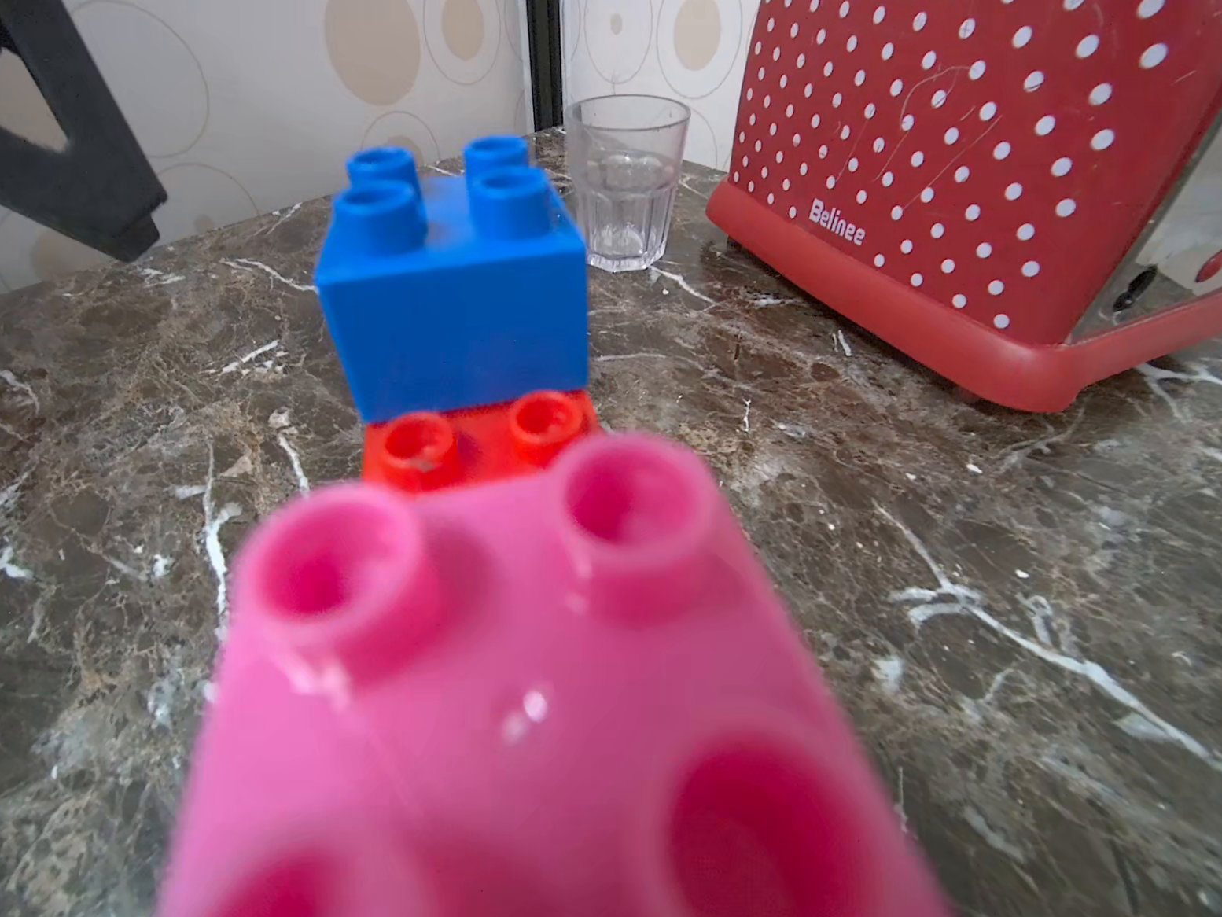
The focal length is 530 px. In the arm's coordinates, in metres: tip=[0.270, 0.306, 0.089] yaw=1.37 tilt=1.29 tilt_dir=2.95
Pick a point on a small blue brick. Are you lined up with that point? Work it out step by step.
Small blue brick: at (456, 301)
Spot straight below the gripper: (576, 885)
Error right in the picture ≈ -0.011 m
Error up in the picture ≈ 0.023 m
Picture right, in the arm's axes = (cos(yaw), sin(yaw)) = (cos(1.37), sin(1.37)) = (0.199, 0.980)
Picture up, in the arm's axes = (-sin(yaw), cos(yaw)) = (-0.980, 0.199)
Move = error right × picture right + error up × picture up = -0.011 × (0.199, 0.980) + 0.023 × (-0.980, 0.199) = (-0.025, -0.006) m
Goal = tip + move = (0.270, 0.306) + (-0.025, -0.006) = (0.245, 0.300) m
Distance to move = √((-0.025)² + (-0.006)²) = 0.026 m
Lined up (within 0.02 m)? 0.026 ≥ 0.02, so no
